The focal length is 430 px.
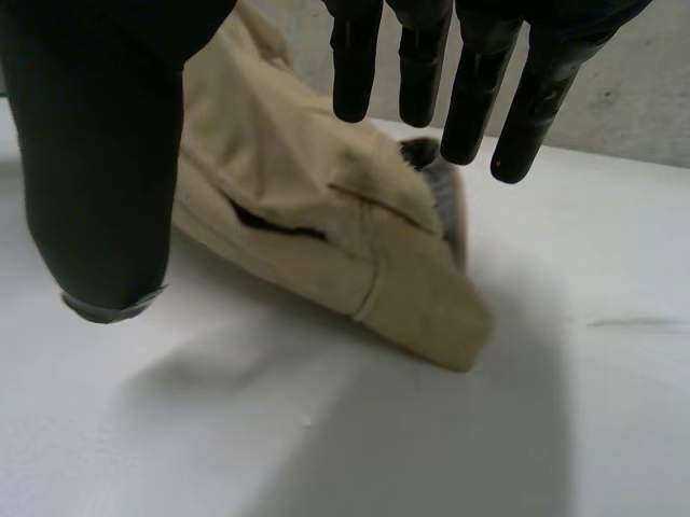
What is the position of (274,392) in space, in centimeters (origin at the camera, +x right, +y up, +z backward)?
(-4.2, -8.7, -26.8)

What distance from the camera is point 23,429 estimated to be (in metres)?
0.24

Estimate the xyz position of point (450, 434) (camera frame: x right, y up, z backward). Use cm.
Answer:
(6.3, -10.5, -24.6)

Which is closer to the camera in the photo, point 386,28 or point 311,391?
point 311,391

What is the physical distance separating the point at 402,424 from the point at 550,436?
0.09 meters

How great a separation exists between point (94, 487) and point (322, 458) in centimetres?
11.9

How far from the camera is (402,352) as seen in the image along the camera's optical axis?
29.5 cm

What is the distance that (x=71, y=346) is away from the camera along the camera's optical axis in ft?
0.96

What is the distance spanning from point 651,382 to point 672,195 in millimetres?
309

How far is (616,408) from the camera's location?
0.845 feet

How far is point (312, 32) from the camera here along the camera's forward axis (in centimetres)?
73.0

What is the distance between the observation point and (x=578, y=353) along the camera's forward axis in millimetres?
291

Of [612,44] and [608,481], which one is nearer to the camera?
[608,481]

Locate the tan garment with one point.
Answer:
(325,225)

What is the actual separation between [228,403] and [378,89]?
592 mm

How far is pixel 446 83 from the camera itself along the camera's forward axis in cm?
65.4

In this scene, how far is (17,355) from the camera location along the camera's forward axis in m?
0.29

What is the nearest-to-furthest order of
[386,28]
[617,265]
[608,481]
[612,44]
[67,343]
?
[608,481], [67,343], [617,265], [612,44], [386,28]
